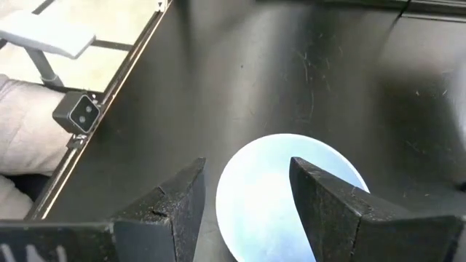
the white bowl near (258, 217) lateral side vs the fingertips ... Right.
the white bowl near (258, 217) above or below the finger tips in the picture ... Below.
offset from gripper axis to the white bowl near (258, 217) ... Right by 2.0cm, down by 13.8cm.
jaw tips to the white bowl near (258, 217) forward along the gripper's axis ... 13.1cm.
